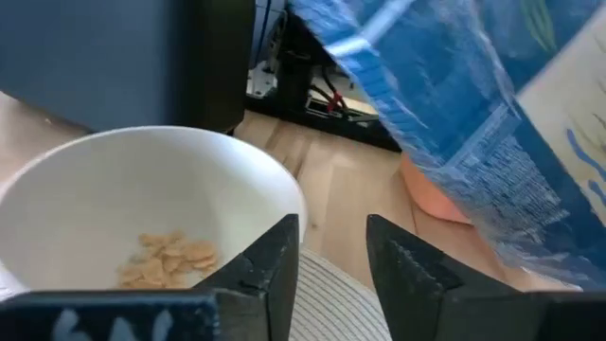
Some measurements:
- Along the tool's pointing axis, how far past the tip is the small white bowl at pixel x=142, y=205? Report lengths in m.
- Approximately 0.063 metres
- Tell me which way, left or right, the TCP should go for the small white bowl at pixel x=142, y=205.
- Left
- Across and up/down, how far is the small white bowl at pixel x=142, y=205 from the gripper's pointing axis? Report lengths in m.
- Left: 0.105 metres and down: 0.022 metres
